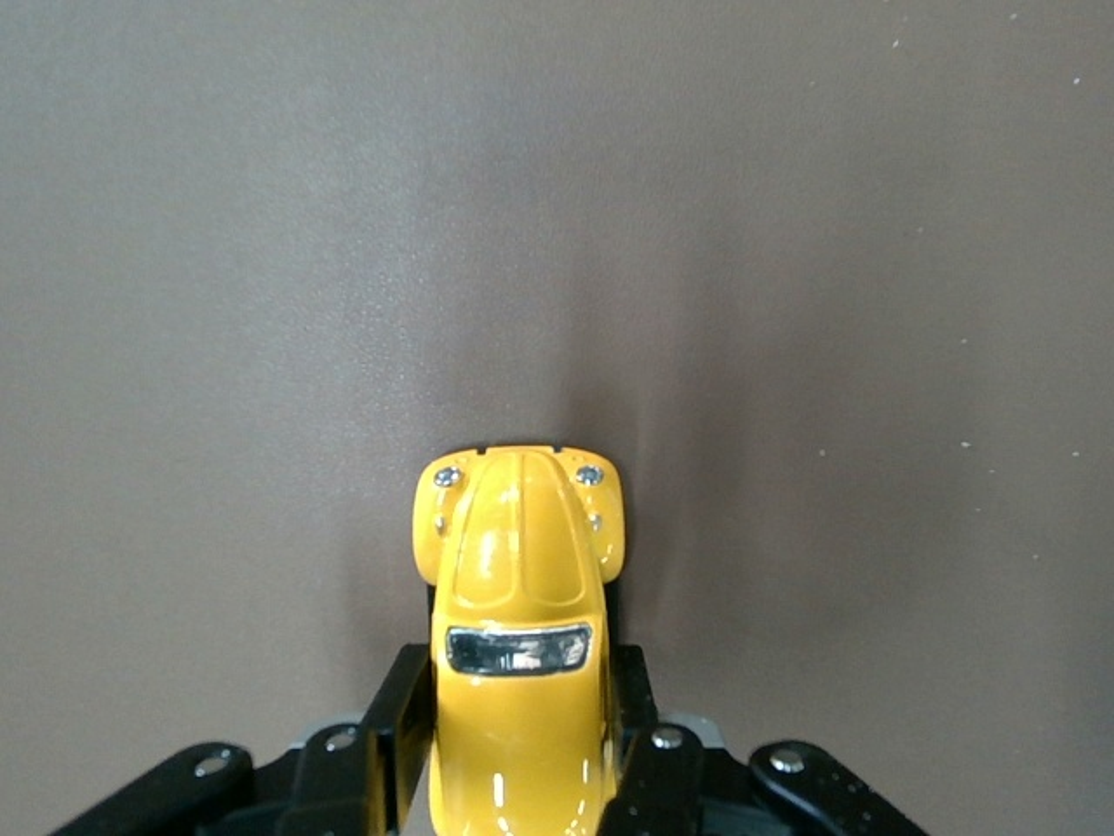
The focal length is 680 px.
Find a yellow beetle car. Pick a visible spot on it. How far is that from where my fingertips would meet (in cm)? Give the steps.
Where the fingertips would meet: at (520, 680), depth ≈ 16.4 cm
Yellow beetle car: at (519, 544), depth ≈ 14.0 cm
Forward = object depth − fingertip depth = 14.0 − 16.4 = -2.4 cm
Right of the fingertips ≈ 0.1 cm
Down from the fingertips ≈ -3.8 cm
Distance = √(forward² + right² + down²) = √((-2.4)² + 0.1² + (-3.8)²) = 4.5 cm
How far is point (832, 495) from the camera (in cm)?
16.3
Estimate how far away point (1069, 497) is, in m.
0.164
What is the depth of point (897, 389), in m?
0.159
